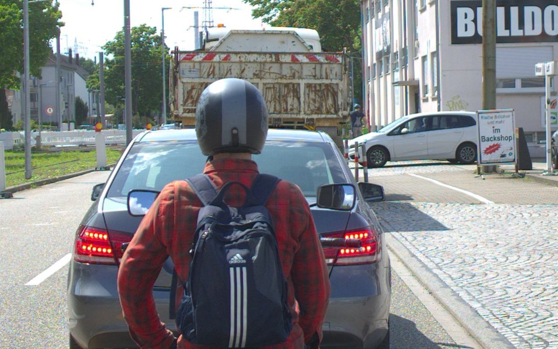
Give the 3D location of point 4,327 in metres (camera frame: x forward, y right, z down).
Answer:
(11.35, -2.02, 1.12)

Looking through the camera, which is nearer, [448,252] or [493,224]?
[448,252]

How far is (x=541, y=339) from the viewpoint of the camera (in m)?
10.5

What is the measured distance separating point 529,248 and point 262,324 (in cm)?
1286

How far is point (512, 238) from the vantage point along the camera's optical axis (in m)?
18.6

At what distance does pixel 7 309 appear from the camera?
1240 cm

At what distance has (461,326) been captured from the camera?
11.7 metres

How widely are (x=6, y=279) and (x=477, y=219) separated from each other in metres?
8.99

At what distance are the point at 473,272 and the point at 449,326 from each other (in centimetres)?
340

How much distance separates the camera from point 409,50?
220ft

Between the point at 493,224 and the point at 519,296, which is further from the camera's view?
the point at 493,224

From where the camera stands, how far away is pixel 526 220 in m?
21.5

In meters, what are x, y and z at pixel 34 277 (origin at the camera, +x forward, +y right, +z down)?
(14.68, -2.33, 0.98)

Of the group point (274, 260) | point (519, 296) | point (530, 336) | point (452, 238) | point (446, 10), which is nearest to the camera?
point (274, 260)

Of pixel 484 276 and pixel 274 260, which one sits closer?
pixel 274 260

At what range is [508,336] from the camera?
10744 mm

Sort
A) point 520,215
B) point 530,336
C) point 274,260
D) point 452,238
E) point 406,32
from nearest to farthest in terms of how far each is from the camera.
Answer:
point 274,260 < point 530,336 < point 452,238 < point 520,215 < point 406,32

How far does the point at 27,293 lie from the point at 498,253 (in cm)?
570

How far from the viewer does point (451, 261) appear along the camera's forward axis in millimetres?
16003

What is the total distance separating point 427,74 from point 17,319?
48.4m

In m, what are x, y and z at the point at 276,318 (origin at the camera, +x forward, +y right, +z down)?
(4.57, -0.01, 0.42)

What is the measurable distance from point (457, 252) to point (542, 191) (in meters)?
10.7

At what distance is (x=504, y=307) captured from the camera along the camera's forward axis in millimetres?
12071
